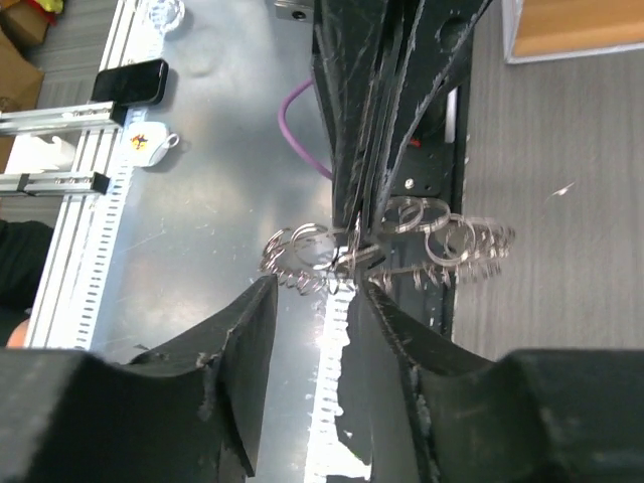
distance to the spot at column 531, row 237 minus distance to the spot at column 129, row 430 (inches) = 14.3
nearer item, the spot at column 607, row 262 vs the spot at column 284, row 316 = spot at column 607, row 262
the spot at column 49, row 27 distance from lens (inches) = 79.0
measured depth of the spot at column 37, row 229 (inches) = 33.3
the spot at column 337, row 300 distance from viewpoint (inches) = 17.8
